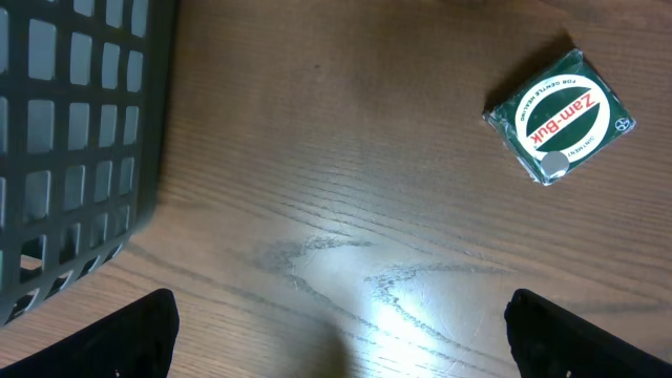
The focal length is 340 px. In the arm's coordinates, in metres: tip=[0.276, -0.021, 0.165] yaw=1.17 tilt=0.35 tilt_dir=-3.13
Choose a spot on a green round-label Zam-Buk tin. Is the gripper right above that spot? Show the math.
Green round-label Zam-Buk tin: at (563, 117)
Going straight down, the gripper lands at: (370, 201)
Gap right in the picture ≈ 0.122 m
Gap up in the picture ≈ 0.063 m
Picture right, in the arm's axes = (cos(yaw), sin(yaw)) = (cos(1.17), sin(1.17)) = (0.390, 0.921)
Picture up, in the arm's axes = (-sin(yaw), cos(yaw)) = (-0.921, 0.390)
Move = gap right × picture right + gap up × picture up = 0.122 × (0.390, 0.921) + 0.063 × (-0.921, 0.390) = (-0.010, 0.137) m
Target = tip + move = (0.276, -0.021) + (-0.010, 0.137) = (0.266, 0.116) m
Distance to move = √((-0.010)² + 0.137²) = 0.137 m
Lined up (within 0.02 m)? 0.137 ≥ 0.02, so no
